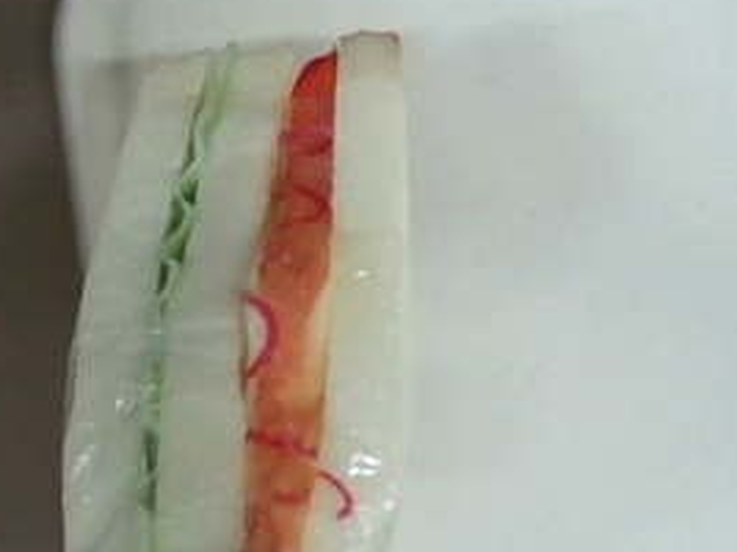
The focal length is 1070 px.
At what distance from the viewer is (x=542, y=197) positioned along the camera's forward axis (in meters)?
0.258

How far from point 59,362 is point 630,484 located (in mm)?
152

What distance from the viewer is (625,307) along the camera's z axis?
0.270 metres

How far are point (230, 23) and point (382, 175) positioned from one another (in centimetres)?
8.7

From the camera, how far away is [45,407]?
26.7 centimetres

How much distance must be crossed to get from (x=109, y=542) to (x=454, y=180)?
0.141 m

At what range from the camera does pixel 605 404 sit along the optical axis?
0.278 m

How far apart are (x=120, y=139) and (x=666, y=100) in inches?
5.03

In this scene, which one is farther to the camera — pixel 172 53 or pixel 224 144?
pixel 172 53

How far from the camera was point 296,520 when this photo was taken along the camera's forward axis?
5.30 inches

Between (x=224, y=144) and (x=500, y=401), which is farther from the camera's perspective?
(x=500, y=401)

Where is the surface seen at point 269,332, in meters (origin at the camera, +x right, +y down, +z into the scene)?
(-0.014, 0.008, 0.148)

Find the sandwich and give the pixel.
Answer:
[241,407]

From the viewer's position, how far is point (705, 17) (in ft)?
0.814

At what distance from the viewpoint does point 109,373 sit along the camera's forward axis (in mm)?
150

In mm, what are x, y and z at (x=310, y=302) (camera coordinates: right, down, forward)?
(-8, 4, 151)

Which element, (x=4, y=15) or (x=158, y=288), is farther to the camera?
(x=4, y=15)

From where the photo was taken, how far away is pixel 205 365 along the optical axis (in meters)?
0.146
